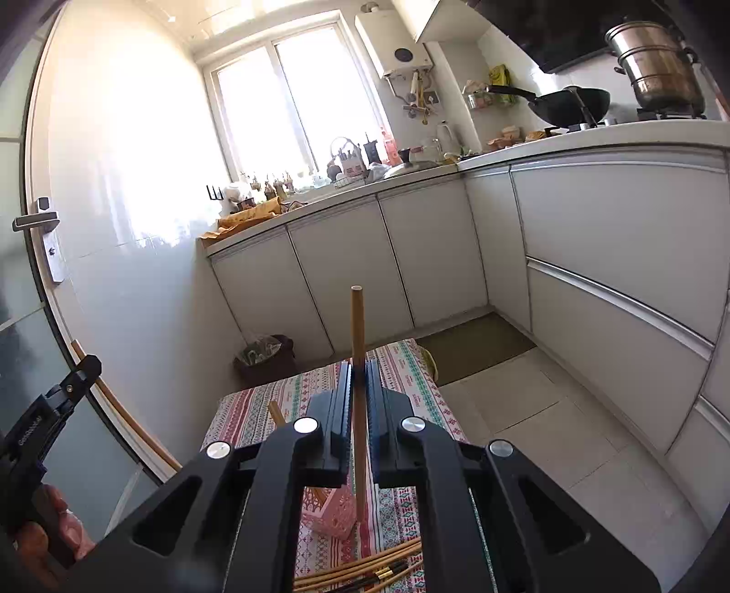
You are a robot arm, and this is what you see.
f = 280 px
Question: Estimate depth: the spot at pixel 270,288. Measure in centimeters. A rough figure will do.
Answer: 121 cm

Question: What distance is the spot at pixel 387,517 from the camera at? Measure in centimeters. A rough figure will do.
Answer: 33 cm

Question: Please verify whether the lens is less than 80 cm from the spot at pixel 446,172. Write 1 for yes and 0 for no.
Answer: 0

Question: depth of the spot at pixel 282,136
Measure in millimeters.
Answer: 1584 mm

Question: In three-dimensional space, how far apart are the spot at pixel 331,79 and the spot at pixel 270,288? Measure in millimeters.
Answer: 1487 mm

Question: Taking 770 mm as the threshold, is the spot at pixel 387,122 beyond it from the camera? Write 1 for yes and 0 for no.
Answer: 1

